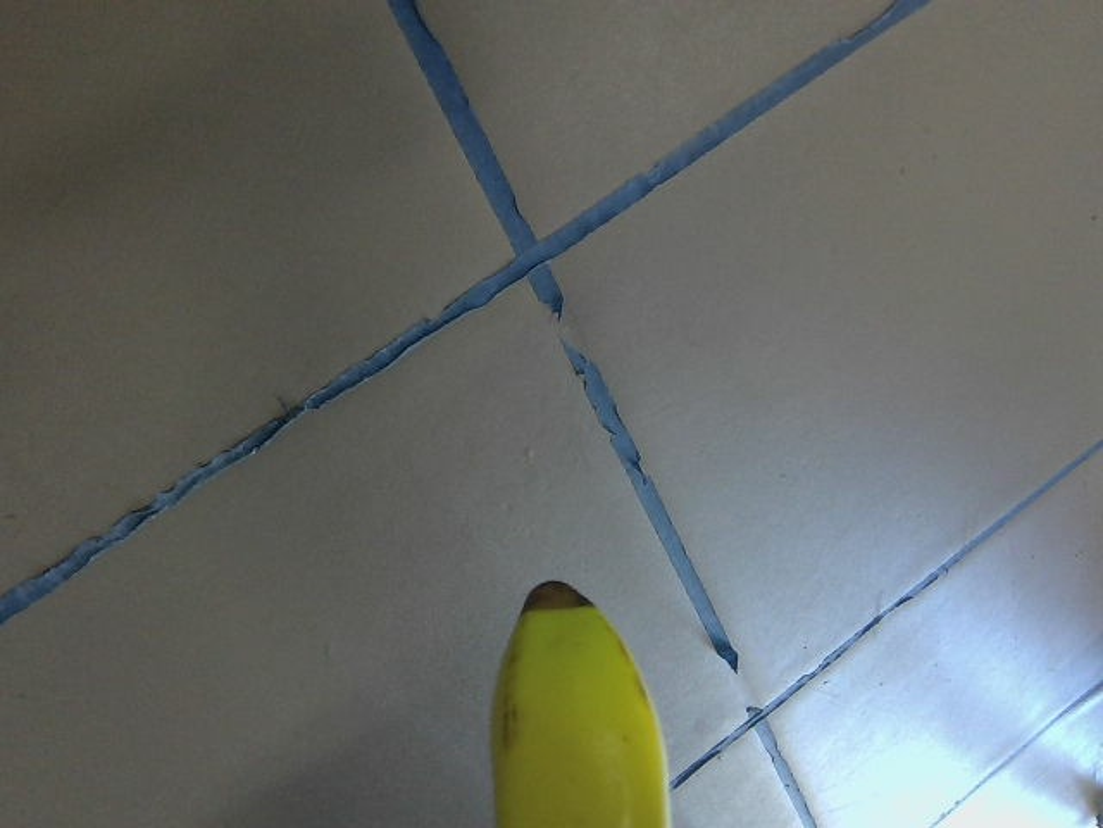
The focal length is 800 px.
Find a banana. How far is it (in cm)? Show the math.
Position in the image: (576, 737)
Endpoints: (493, 704), (650, 704)
Size in the image = 650 - 493 = 157 px
Real size ~ 3.0 cm
Depth = focal length * real size / size in the image = 800 * 3.0 / 157 = 15.3 cm
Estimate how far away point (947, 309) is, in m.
0.451
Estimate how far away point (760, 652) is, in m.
0.523
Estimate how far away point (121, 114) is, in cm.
23.4
